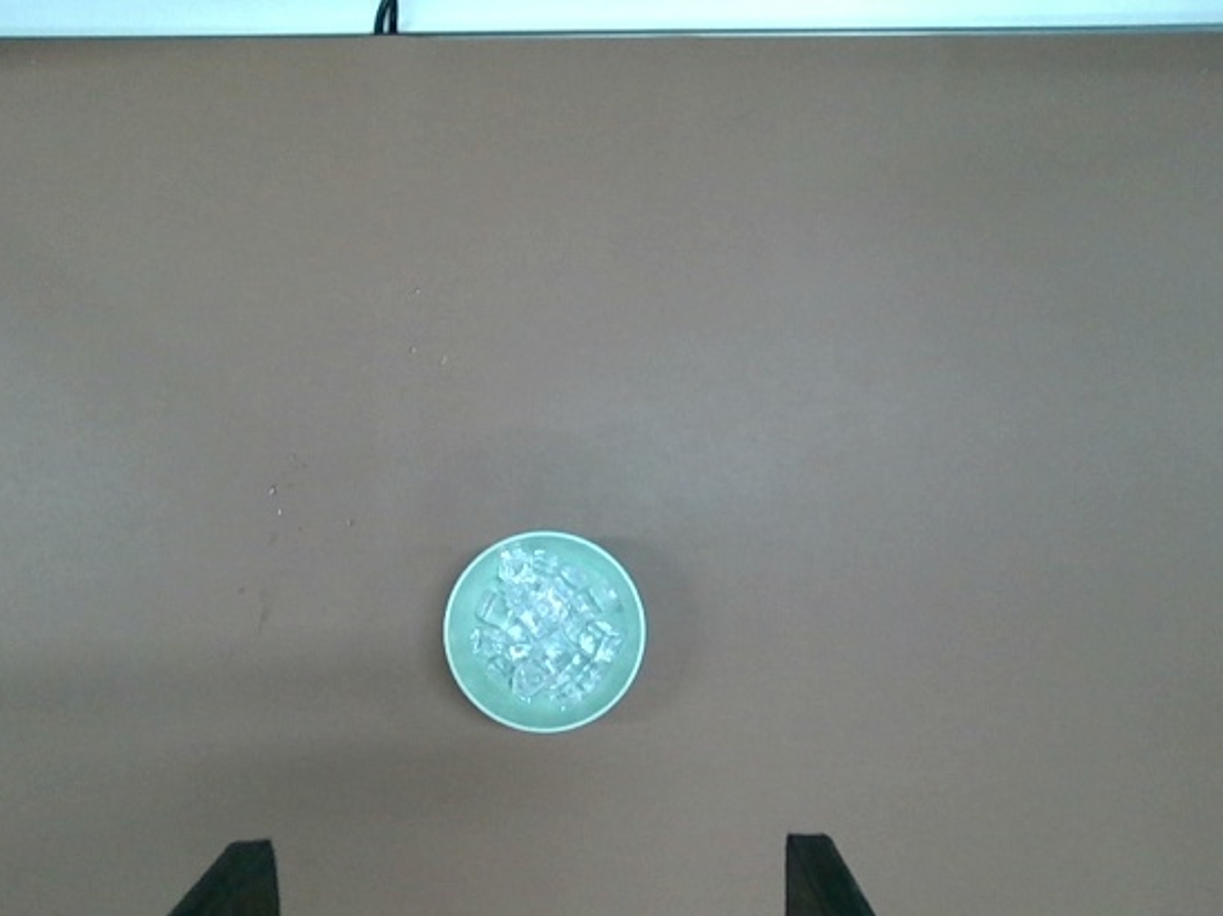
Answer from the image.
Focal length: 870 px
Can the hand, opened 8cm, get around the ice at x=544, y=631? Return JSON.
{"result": false}
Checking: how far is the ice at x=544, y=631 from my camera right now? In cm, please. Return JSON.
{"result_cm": 60.7}
